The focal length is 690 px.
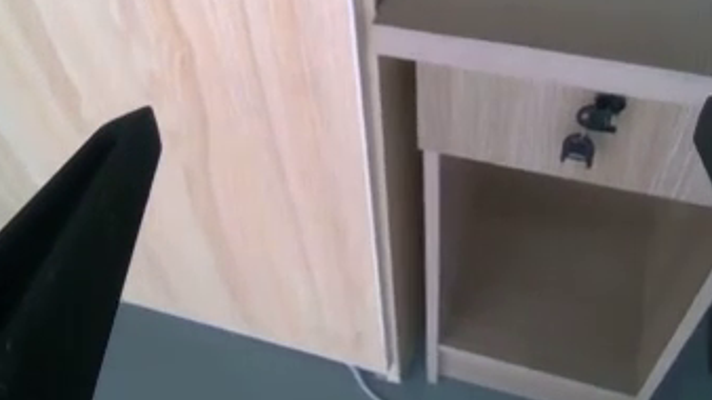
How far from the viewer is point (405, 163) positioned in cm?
68.2

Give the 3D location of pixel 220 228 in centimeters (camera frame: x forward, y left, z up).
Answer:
(80.6, 15.6, -3.3)

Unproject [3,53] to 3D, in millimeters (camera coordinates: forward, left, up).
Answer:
(657, 340, 141)

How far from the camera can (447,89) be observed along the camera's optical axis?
53.7cm

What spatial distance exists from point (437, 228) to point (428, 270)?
0.091 metres

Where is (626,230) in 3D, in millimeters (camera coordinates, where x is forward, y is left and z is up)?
(1050, -414, -47)

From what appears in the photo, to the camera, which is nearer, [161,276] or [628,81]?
[628,81]

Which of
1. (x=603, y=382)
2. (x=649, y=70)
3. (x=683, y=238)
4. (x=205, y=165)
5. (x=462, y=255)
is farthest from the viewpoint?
(x=462, y=255)

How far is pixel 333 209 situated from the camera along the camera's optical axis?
0.703 m

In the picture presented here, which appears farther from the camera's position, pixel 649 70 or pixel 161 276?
pixel 161 276

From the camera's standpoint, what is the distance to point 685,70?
44.8cm

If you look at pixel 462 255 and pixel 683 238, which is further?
pixel 462 255

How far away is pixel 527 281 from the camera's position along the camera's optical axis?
102.1 cm

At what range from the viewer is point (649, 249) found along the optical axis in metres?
1.014

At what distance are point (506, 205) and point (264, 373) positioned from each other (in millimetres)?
461

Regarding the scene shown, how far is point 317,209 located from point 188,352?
0.514m

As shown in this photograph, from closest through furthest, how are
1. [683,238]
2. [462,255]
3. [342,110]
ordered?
[342,110], [683,238], [462,255]

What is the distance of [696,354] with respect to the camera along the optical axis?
106.3 cm

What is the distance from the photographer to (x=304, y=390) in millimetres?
1069

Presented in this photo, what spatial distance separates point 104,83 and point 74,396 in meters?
0.600

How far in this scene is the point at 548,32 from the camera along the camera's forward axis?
1.562 feet

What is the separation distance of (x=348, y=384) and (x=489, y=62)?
0.706m

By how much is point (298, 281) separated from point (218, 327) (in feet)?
0.858
